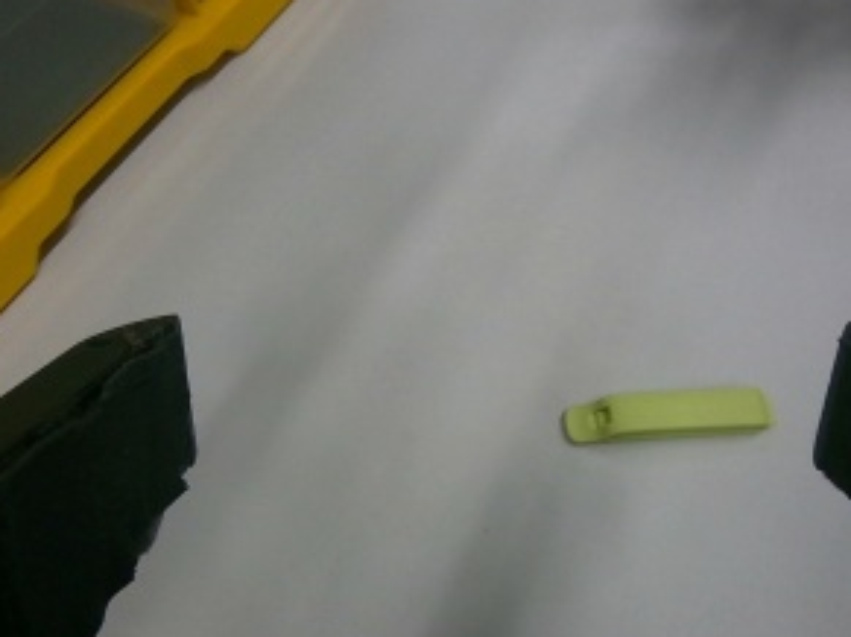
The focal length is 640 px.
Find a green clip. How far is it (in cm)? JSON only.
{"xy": [691, 413], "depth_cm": 20.2}
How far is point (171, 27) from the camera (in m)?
0.28
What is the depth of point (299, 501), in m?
0.20
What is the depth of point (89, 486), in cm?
6.7
